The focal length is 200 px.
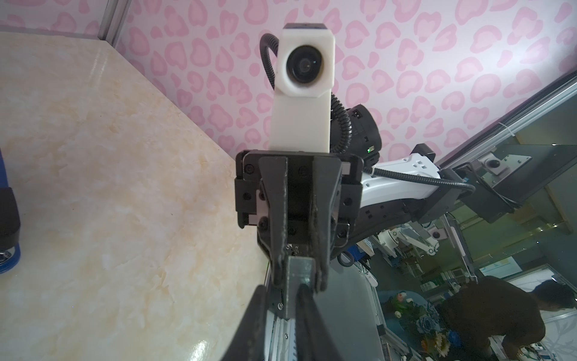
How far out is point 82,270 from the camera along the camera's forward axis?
276mm

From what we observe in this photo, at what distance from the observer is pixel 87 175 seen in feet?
1.142

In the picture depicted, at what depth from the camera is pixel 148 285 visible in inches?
12.59

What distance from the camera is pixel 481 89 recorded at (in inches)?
22.06

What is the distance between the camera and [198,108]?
2.292 ft

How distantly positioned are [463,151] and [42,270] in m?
0.959

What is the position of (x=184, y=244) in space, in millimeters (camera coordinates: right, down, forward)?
(-192, 121, 400)

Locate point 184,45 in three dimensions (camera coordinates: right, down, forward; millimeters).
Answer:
(-294, -381, 616)

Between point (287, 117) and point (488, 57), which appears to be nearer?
point (287, 117)

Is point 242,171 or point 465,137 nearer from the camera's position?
point 242,171

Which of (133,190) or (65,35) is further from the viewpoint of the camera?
(65,35)

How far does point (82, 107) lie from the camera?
0.413 meters

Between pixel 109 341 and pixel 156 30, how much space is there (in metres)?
0.720

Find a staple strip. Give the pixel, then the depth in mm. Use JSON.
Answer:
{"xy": [299, 269], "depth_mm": 89}

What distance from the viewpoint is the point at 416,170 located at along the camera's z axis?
1.099ft

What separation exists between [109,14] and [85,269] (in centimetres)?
65.7

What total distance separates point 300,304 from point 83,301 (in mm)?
336

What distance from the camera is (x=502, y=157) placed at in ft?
2.021
